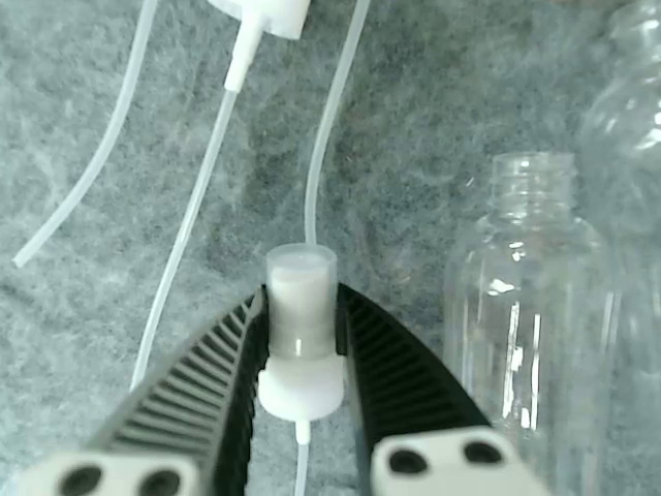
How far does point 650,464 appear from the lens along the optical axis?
0.15m

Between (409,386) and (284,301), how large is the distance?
1.65 inches

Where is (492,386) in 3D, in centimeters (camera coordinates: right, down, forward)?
(5.1, 4.1, 14.5)

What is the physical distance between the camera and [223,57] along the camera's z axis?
0.402 feet

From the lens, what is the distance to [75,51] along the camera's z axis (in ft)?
0.40

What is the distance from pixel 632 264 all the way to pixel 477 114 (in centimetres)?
6.2

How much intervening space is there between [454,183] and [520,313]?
43 millimetres

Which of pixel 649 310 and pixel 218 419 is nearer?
pixel 218 419

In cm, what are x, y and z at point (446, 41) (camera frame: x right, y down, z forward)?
(3.1, -5.5, 12.2)

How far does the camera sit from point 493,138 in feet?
0.42

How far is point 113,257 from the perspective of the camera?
137 millimetres

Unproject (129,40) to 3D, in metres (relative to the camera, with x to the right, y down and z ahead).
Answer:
(-0.051, -0.055, 0.120)

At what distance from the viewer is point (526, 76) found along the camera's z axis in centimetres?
12.4

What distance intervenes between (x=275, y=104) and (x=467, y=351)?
3.62 inches

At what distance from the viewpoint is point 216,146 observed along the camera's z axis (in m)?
0.13

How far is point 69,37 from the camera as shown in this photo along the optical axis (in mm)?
121

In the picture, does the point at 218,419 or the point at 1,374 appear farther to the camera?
the point at 1,374

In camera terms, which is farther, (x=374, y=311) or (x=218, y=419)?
(x=374, y=311)

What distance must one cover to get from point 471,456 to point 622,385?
0.10 meters

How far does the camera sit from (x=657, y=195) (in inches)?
5.03

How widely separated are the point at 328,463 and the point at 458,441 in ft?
0.29
